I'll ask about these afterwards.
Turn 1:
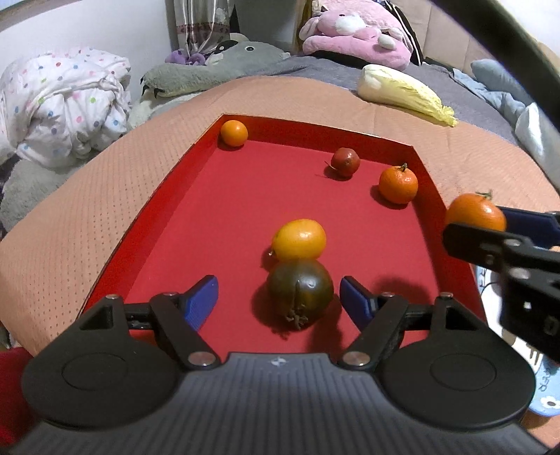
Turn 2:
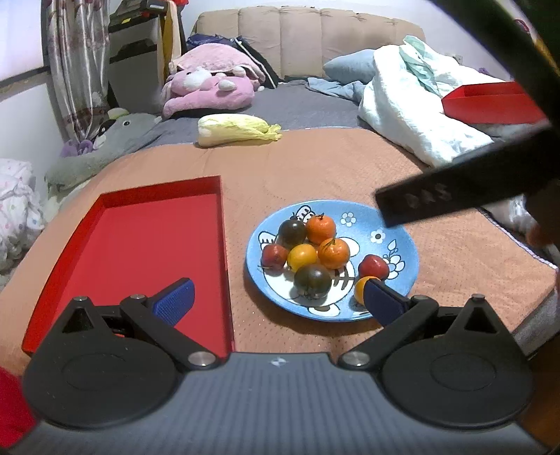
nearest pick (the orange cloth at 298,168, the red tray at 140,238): the red tray
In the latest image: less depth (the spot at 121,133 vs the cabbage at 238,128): the cabbage at 238,128
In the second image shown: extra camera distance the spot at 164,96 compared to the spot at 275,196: 52.7 centimetres
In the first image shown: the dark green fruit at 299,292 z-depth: 13.7 centimetres
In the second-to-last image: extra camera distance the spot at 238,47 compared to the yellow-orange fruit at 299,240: 95.3 centimetres
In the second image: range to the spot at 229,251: 33.3 centimetres
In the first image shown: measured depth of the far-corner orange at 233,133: 28.6 centimetres
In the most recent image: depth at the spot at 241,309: 25.8 centimetres
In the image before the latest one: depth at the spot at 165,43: 114.2 centimetres
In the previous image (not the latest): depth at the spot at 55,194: 23.9 centimetres
